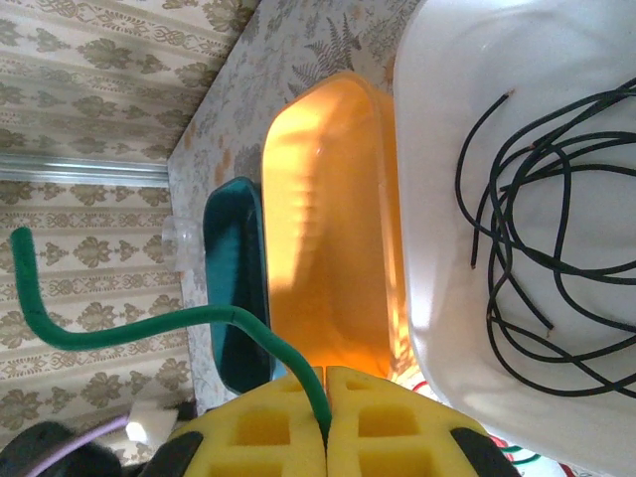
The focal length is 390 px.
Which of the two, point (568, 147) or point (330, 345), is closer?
point (568, 147)

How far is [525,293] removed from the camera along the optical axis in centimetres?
23.9

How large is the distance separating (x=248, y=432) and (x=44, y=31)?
0.644 m

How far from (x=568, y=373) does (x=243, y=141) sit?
0.476 m

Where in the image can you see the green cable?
(119, 333)

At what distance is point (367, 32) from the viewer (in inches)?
13.70

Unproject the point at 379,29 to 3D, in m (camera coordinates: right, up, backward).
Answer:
(0.051, 0.182, -0.336)

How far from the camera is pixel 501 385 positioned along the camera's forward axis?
0.741 feet

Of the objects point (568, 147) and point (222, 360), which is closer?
point (568, 147)

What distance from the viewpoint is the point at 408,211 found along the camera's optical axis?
23.5 cm

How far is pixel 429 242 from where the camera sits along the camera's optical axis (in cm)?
24.2

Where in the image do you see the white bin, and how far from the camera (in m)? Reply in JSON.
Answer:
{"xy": [427, 248], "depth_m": 0.241}

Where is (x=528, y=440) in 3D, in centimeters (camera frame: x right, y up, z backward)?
(9.7, -9.5, -17.9)

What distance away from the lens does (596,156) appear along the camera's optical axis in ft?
0.678

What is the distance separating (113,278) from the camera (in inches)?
32.65

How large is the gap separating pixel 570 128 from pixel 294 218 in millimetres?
245

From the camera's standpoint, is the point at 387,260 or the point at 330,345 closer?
the point at 387,260

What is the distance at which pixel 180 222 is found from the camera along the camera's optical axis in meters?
0.575

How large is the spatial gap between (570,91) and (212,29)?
1.657ft
